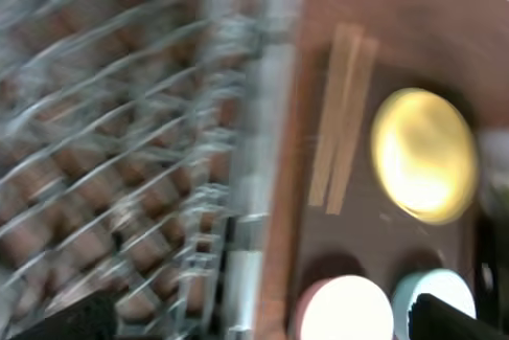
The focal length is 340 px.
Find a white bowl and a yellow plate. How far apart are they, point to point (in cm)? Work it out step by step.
White bowl: at (344, 325), depth: about 42.6 cm
Yellow plate: at (423, 151), depth: about 50.1 cm
Difference across the image: about 26.5 cm
Depth difference = 50.1 - 42.6 = 7.5 cm
Straight-line distance = sqrt(difference across the image^2 + depth difference^2) = sqrt(26.5^2 + 7.5^2) = 27.5 cm
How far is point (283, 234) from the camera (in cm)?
40.7
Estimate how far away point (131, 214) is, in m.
0.340
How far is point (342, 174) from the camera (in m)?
0.445
